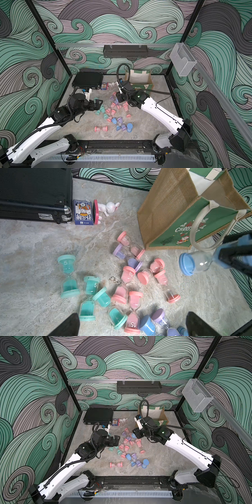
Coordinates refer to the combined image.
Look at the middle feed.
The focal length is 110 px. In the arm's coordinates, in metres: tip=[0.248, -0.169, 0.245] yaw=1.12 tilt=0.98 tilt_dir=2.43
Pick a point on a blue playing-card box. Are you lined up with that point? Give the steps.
Blue playing-card box: at (83, 212)
Spot straight below the gripper: (102, 313)
Error right in the picture ~ -0.102 m
Error up in the picture ~ 0.296 m
Picture right, in the arm's axes = (cos(yaw), sin(yaw)) = (cos(1.12), sin(1.12)) = (0.436, 0.900)
Picture up, in the arm's axes = (-sin(yaw), cos(yaw)) = (-0.900, 0.436)
Move = error right * picture right + error up * picture up = -0.102 * (0.436, 0.900) + 0.296 * (-0.900, 0.436) = (-0.311, 0.037) m
Target = tip + move = (0.248, -0.169) + (-0.311, 0.037) = (-0.063, -0.132) m
Distance to move = sqrt((-0.311)**2 + 0.037**2) = 0.313 m
Lined up (within 0.02 m)? 0.313 >= 0.02, so no
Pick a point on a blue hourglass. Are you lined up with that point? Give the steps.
Blue hourglass: at (195, 263)
Spot straight below the gripper: (102, 313)
Error right in the picture ~ 0.140 m
Error up in the picture ~ 0.078 m
Picture right, in the arm's axes = (cos(yaw), sin(yaw)) = (cos(1.12), sin(1.12)) = (0.436, 0.900)
Picture up, in the arm's axes = (-sin(yaw), cos(yaw)) = (-0.900, 0.436)
Move = error right * picture right + error up * picture up = 0.140 * (0.436, 0.900) + 0.078 * (-0.900, 0.436) = (-0.009, 0.160) m
Target = tip + move = (0.248, -0.169) + (-0.009, 0.160) = (0.239, -0.009) m
Distance to move = sqrt((-0.009)**2 + 0.160**2) = 0.160 m
Lined up (within 0.02 m)? 0.160 >= 0.02, so no
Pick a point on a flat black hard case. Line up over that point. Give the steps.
Flat black hard case: at (23, 187)
Spot straight below the gripper: (102, 313)
Error right in the picture ~ -0.251 m
Error up in the picture ~ 0.289 m
Picture right, in the arm's axes = (cos(yaw), sin(yaw)) = (cos(1.12), sin(1.12)) = (0.436, 0.900)
Picture up, in the arm's axes = (-sin(yaw), cos(yaw)) = (-0.900, 0.436)
Move = error right * picture right + error up * picture up = -0.251 * (0.436, 0.900) + 0.289 * (-0.900, 0.436) = (-0.370, -0.100) m
Target = tip + move = (0.248, -0.169) + (-0.370, -0.100) = (-0.122, -0.269) m
Distance to move = sqrt((-0.370)**2 + (-0.100)**2) = 0.383 m
Lined up already (within 0.02 m)? 0.383 >= 0.02, so no
